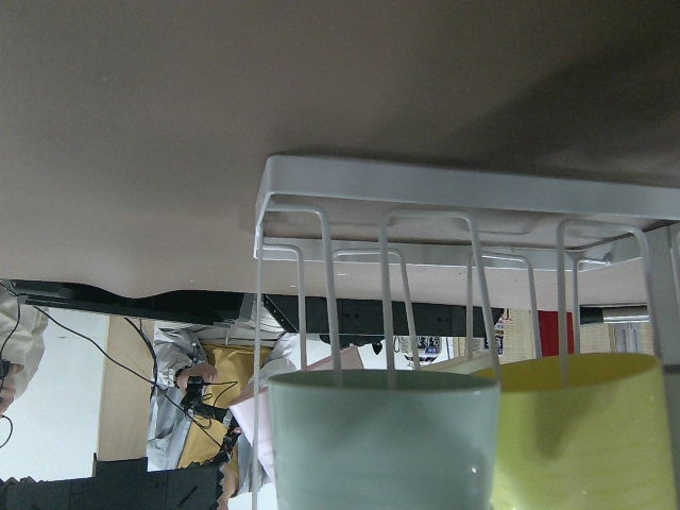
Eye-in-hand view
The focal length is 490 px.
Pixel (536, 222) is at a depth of 267 millimetres.
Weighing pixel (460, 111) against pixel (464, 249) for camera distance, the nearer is pixel (460, 111).
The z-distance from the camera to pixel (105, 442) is 1063 millimetres.
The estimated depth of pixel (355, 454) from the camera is 130 millimetres.
